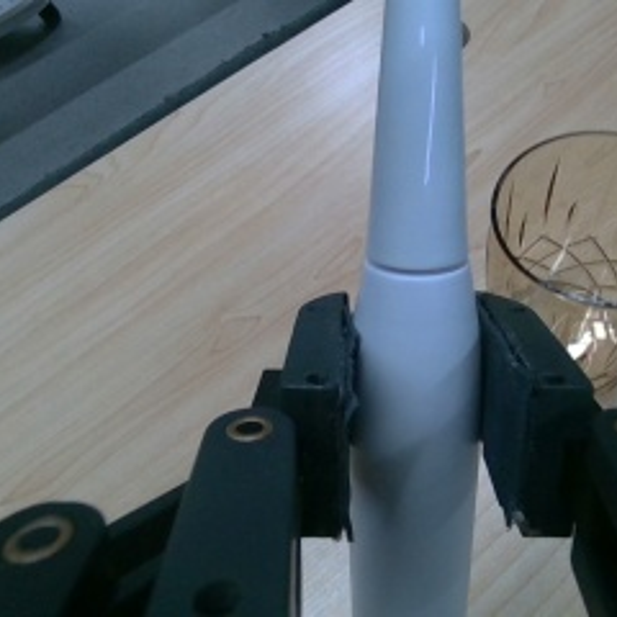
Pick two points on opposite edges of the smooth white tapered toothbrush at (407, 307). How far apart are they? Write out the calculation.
Physical size ≈ 2.0 cm
Opposite edges: (356, 307), (477, 309)
Size in the image = √((477 - 356)² + (309 - 307)²) = 121 px
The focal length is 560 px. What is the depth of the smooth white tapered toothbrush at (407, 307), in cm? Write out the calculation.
Distance from the camera = focal length × physical size / size in the image = 560 × 2.0 / 121 = 9.3 cm
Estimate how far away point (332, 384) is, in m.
0.076
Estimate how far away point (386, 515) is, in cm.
10.1
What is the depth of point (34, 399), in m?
0.301
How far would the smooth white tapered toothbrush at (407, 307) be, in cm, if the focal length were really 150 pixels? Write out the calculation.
Distance from the camera = focal length × physical size / size in the image = 150 × 2.0 / 121 = 2.5 cm
